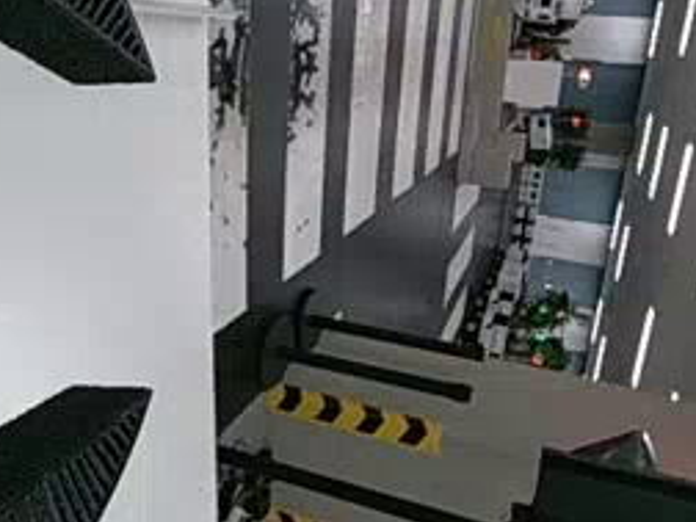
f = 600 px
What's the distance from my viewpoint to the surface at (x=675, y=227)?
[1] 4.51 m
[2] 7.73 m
2
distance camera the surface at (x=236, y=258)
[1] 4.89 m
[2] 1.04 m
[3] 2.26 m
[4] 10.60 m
3
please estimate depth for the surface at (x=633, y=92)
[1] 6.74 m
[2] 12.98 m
2
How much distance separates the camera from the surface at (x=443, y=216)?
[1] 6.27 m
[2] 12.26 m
1
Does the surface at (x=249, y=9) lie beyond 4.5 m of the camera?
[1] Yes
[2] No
2
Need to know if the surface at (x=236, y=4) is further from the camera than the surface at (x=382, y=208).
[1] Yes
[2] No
2
